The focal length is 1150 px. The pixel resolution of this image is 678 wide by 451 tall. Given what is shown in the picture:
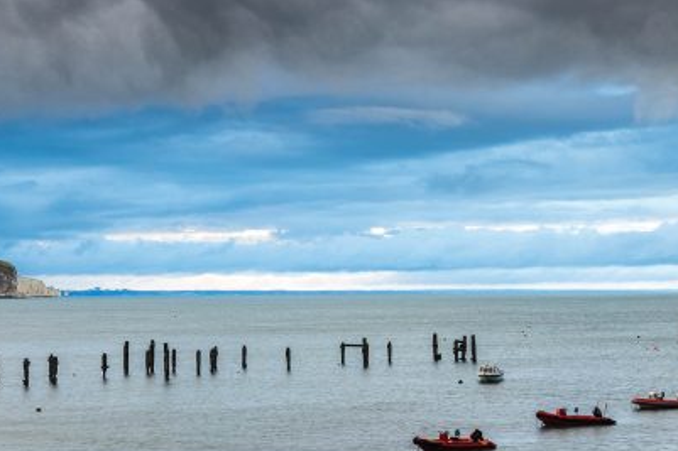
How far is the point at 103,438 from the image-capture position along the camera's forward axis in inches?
2921

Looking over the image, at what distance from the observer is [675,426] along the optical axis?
8206 cm

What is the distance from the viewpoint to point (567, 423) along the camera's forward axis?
8048 centimetres

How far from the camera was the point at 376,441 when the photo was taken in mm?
73772

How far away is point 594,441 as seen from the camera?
74505mm

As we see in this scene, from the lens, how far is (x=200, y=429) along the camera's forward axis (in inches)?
3090

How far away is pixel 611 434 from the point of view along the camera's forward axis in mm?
77874

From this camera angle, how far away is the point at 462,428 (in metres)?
81.3
